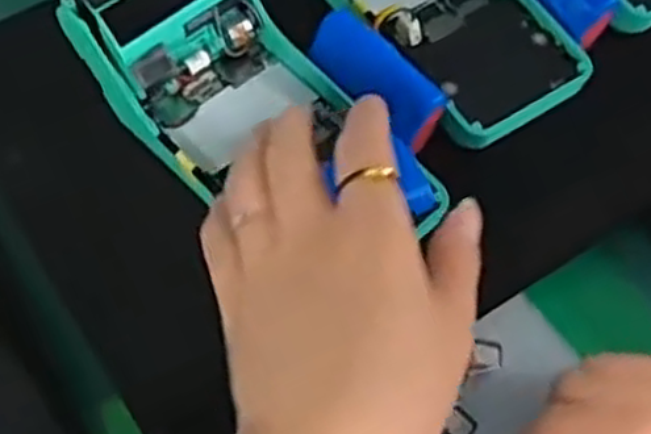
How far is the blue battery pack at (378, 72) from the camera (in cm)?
40.0
